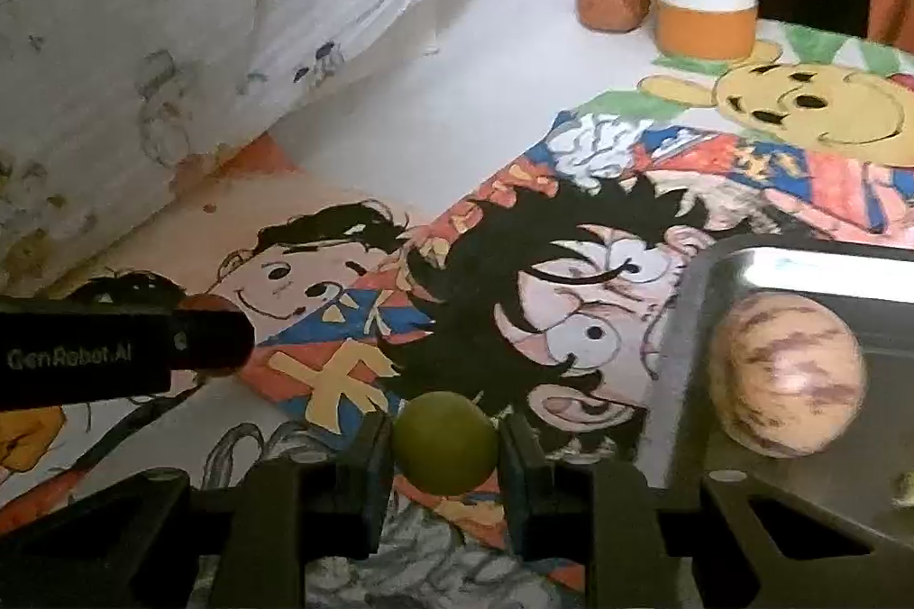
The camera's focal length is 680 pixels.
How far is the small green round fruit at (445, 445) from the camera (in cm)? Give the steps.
True span ≈ 2.2 cm
Edge pixels: (445, 392), (445, 495)
Span in pixels = 495 − 392 = 103 px
Depth = focal length × true span ÷ span in pixels = 680 × 2.2 ÷ 103 = 14.5 cm
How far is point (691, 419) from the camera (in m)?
0.208
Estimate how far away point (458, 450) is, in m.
0.135
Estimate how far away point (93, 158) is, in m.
0.297
